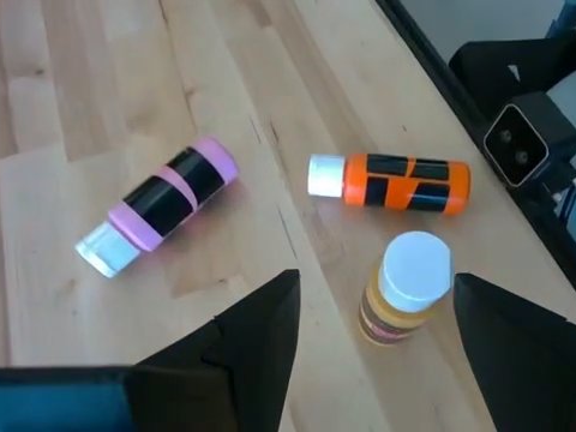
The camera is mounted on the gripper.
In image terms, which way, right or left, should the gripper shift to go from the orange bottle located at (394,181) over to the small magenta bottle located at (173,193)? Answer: left
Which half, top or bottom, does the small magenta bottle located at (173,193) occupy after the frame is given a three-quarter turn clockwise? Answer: bottom
